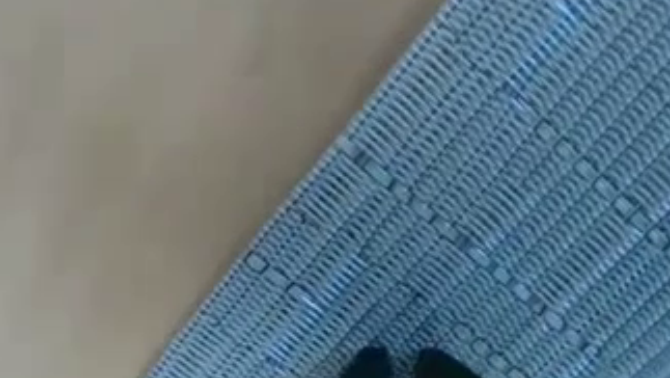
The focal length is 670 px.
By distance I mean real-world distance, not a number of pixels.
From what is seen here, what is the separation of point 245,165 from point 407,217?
0.096 ft

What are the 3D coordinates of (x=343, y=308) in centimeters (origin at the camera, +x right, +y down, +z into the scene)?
(0.1, 2.0, 11.1)

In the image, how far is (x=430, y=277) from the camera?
0.110 metres

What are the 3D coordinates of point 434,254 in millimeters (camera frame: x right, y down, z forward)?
(16, 11, 109)

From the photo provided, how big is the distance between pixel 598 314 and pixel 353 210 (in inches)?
1.78

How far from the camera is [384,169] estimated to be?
4.16 inches

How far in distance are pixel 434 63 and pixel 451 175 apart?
0.017 m

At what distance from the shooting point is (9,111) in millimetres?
91

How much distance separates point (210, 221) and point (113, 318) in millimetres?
23

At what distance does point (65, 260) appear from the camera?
0.320 feet

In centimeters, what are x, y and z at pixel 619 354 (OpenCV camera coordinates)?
(4.9, 2.8, 11.3)

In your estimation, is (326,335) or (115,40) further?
(326,335)

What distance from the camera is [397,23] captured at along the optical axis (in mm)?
86

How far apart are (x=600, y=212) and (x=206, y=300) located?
0.064 metres

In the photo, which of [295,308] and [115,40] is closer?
[115,40]

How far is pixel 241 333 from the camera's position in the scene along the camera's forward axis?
108mm

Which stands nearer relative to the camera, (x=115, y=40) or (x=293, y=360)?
(x=115, y=40)

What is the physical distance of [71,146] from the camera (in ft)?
0.303

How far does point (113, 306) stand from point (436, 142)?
0.055m

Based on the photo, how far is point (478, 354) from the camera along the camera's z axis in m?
0.112

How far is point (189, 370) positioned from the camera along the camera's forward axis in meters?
0.106
